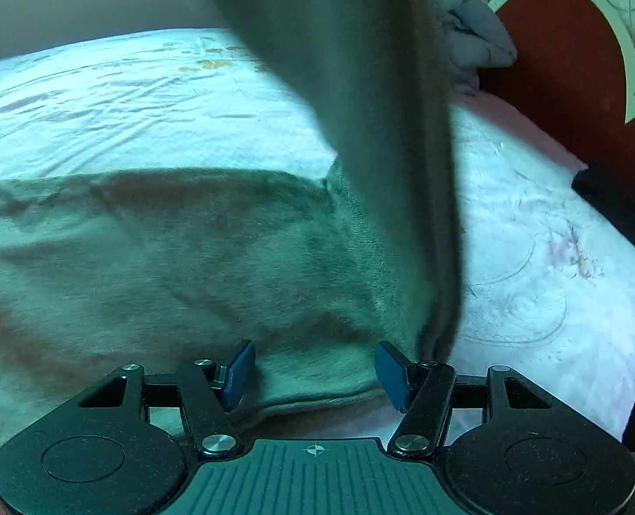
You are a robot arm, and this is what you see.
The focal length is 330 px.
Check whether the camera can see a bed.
yes
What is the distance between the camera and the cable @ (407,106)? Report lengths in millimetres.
not in the image
